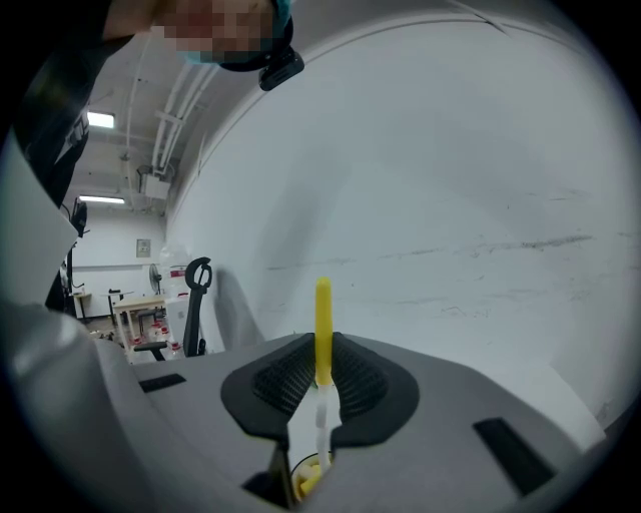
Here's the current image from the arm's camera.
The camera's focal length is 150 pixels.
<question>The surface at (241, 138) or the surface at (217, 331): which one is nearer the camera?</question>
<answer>It's the surface at (241, 138).</answer>
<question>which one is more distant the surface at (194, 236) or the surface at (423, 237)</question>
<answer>It would be the surface at (194, 236).</answer>
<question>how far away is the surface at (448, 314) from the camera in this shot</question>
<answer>About 265 millimeters from the camera.</answer>
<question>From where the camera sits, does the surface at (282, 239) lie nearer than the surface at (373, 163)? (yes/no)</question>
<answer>no</answer>
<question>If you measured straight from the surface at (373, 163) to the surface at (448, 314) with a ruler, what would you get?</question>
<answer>Around 408 millimeters.</answer>
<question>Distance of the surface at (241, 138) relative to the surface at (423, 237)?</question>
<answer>Looks like 1117 millimeters.</answer>
